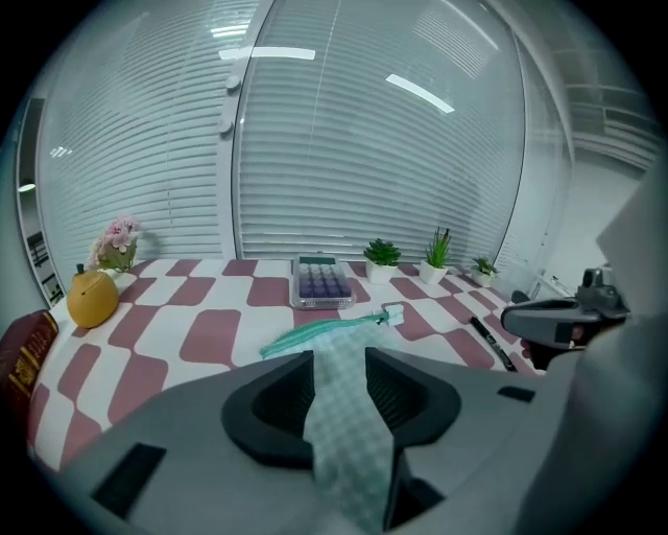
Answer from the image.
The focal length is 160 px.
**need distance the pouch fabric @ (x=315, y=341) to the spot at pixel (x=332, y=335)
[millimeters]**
18 millimeters

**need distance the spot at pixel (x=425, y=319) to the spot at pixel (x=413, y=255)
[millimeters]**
305 millimeters

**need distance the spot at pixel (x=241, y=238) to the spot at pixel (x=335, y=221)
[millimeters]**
230 millimeters

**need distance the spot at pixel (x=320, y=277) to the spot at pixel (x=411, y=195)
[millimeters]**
345 millimeters

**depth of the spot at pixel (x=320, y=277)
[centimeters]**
25.6 centimeters

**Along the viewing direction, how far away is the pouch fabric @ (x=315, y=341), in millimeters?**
147 millimeters

